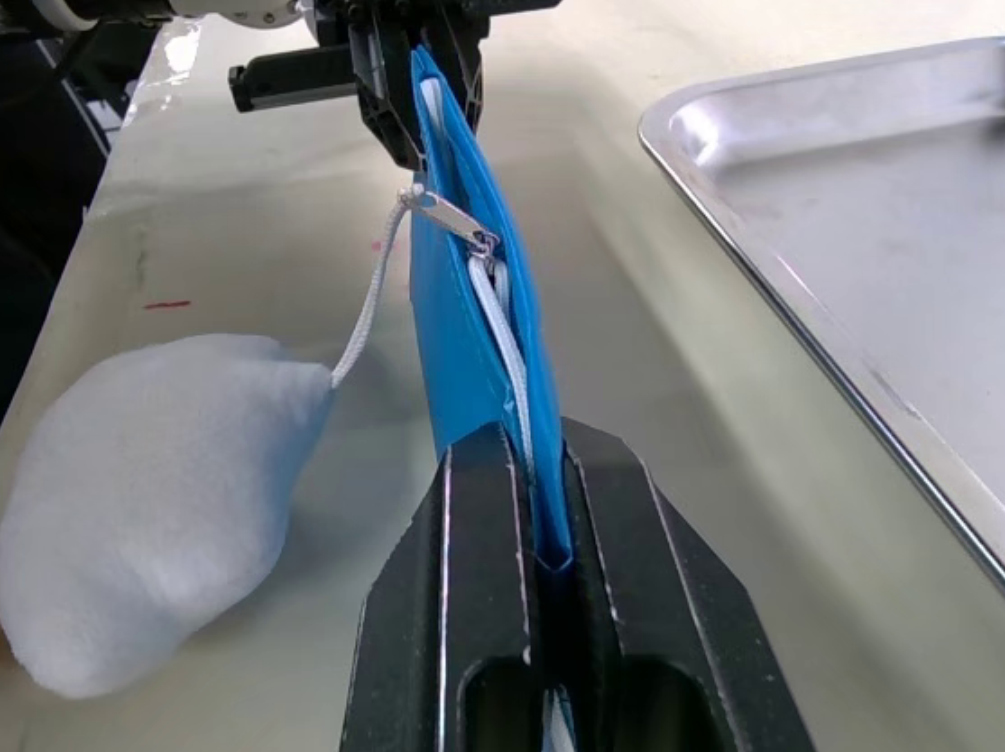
Before the grasp: does the small white plush charm fit within a 3.5 centimeters grip aperture? True or false?
False.
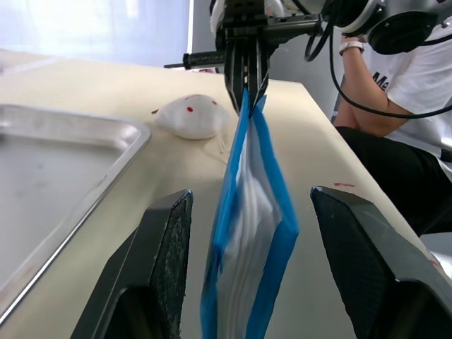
Before the grasp: does the white plush toy fit within a 3.2 centimeters grip aperture? True or false?
False.
